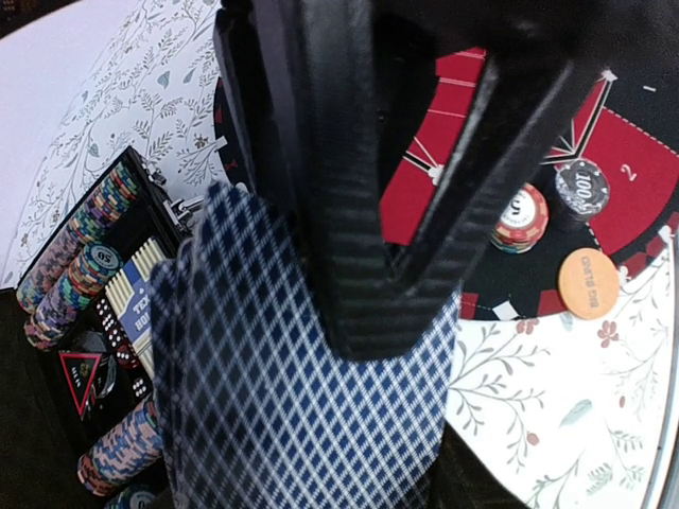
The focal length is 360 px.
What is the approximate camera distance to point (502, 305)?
0.213 meters

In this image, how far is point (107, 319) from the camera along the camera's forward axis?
253 millimetres

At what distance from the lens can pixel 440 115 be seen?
0.261m

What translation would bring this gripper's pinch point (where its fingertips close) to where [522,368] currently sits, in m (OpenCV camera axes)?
(0.117, 0.023, 0.107)

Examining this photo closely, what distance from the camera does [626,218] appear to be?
0.678 feet

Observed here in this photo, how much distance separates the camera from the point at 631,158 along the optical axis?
21.7 centimetres

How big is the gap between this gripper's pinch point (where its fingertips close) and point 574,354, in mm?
185

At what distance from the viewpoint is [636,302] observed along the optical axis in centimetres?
19.2

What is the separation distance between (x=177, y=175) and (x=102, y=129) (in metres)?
0.168

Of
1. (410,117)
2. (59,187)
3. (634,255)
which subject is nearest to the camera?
(410,117)

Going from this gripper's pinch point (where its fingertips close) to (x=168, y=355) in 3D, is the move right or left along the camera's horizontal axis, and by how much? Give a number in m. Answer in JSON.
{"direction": "left", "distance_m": 0.028}

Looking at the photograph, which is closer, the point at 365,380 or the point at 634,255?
the point at 365,380

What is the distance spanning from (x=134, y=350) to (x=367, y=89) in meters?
0.277

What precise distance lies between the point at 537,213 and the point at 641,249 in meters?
0.100

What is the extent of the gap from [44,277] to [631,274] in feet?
1.587

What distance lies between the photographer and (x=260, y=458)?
5.3 cm

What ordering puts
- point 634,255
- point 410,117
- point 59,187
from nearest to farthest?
point 410,117
point 634,255
point 59,187

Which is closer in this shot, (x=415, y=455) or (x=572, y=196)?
(x=415, y=455)

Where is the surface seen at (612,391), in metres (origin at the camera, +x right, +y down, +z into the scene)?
(0.184, 0.094, 0.180)

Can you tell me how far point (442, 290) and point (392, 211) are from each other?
0.191 m

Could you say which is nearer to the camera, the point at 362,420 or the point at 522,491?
the point at 362,420

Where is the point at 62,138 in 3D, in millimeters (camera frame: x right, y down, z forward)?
(-378, -154, 382)

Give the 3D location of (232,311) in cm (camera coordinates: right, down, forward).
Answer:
(-1.6, 0.9, 5.3)

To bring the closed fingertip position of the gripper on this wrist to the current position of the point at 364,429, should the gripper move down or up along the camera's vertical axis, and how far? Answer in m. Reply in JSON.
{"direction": "up", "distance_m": 0.018}

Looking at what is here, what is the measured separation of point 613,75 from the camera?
0.240 metres

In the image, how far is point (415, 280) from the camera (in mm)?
58

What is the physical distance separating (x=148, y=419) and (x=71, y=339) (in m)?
0.139
